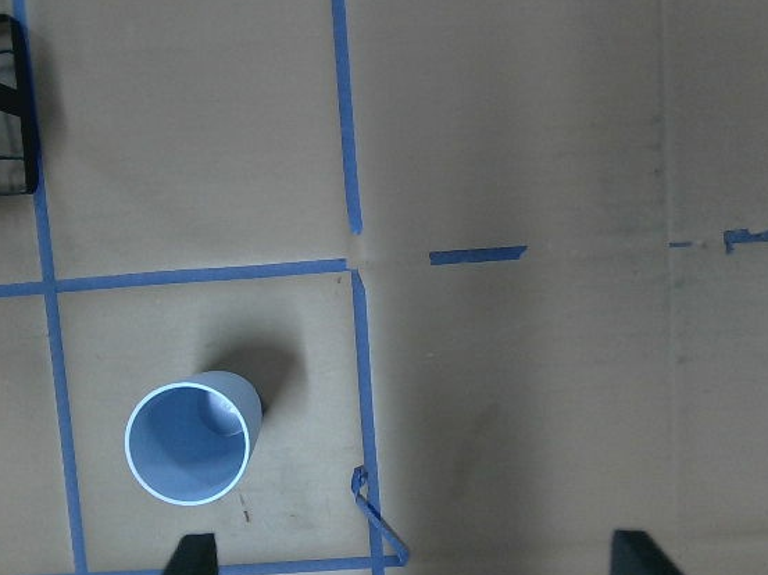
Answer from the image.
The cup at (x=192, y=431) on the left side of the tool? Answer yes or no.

Yes.

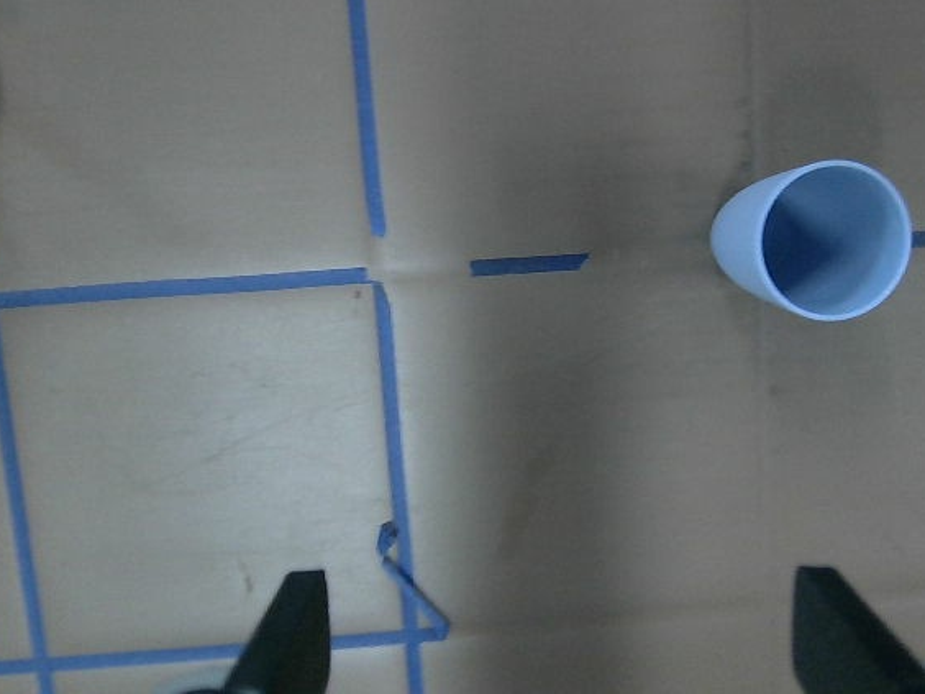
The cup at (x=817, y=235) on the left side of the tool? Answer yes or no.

No.

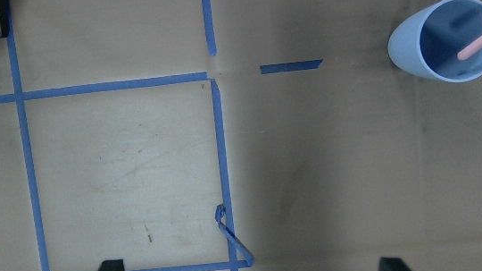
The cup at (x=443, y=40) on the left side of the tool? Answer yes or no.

No.

